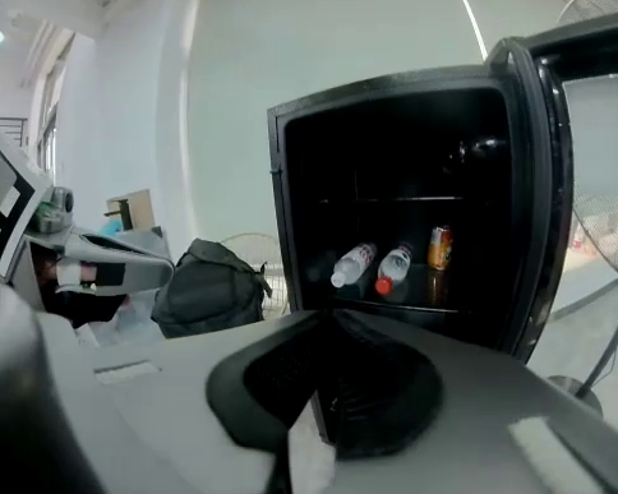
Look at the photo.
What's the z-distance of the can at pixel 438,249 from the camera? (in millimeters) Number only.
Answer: 432
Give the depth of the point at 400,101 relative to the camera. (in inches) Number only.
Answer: 7.6
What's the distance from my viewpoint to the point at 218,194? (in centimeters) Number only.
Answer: 104.8
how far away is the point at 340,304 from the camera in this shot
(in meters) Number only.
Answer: 0.415
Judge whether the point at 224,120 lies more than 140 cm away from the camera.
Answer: Nope.
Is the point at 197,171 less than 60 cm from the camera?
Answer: Nope.
